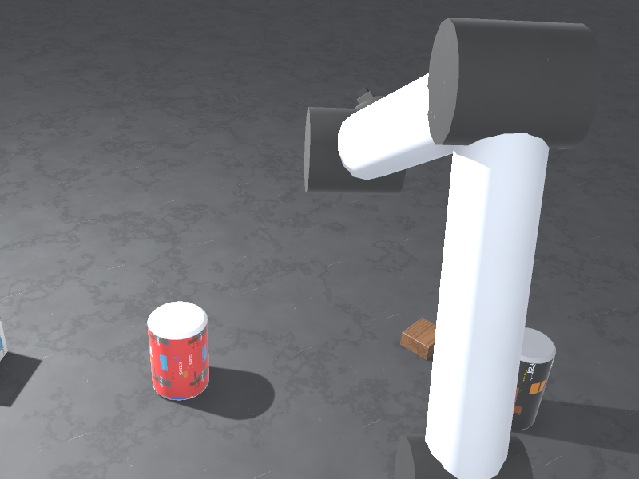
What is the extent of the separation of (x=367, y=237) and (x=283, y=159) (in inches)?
13.48

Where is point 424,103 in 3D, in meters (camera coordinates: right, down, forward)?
(0.082, -0.107, 0.557)

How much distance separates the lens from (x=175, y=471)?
2.707 feet

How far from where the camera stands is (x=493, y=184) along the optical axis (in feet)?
1.655

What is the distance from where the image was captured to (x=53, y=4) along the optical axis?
243.3cm

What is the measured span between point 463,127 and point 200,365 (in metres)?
0.540

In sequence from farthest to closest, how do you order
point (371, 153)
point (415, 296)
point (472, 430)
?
1. point (415, 296)
2. point (371, 153)
3. point (472, 430)

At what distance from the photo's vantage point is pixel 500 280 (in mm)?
524

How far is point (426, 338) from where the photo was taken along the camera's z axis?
3.336 feet

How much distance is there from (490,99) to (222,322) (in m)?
0.673

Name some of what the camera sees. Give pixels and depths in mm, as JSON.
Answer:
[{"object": "block", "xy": [420, 338], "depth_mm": 1016}]

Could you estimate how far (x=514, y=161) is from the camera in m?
0.498

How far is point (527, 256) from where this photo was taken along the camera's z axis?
52.7cm

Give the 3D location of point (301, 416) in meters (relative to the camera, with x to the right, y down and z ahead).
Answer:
(-0.023, 0.226, 0.909)

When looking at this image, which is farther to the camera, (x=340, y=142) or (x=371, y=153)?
(x=340, y=142)

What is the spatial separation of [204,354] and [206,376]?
4.3 cm

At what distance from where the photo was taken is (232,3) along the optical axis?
8.482ft

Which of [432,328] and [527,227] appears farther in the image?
[432,328]
